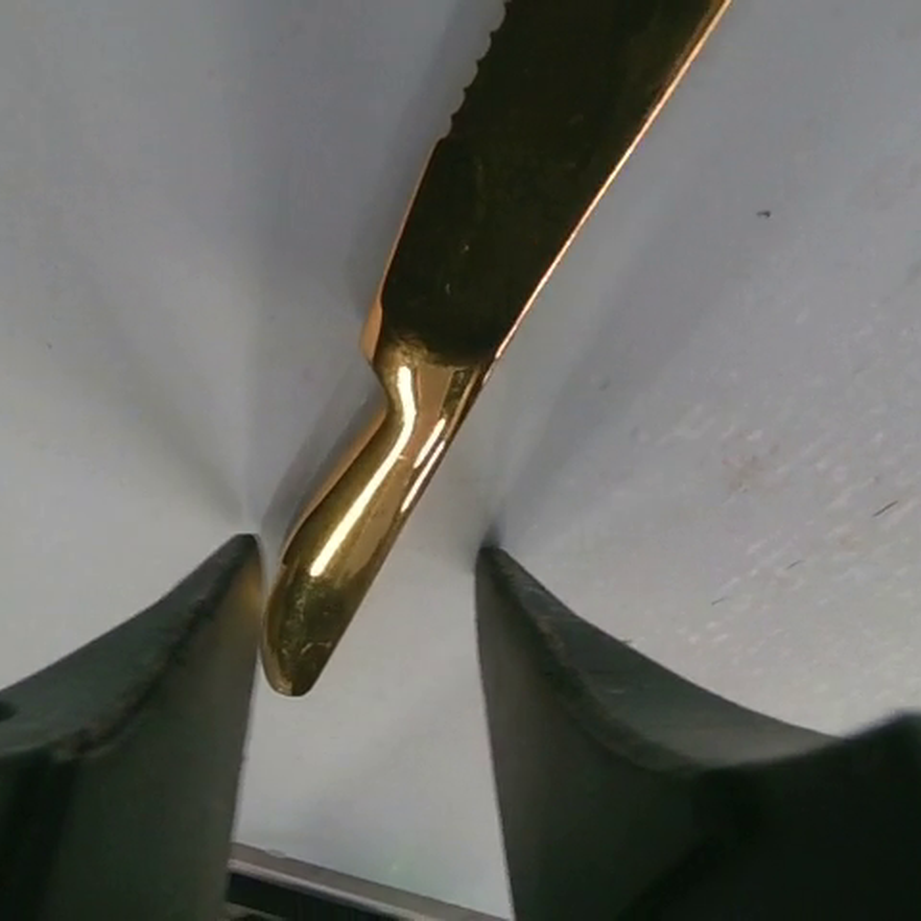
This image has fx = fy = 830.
Taken left-right from the claw, the shiny gold-coloured knife at (586, 62) is located 2.4 centimeters to the right.
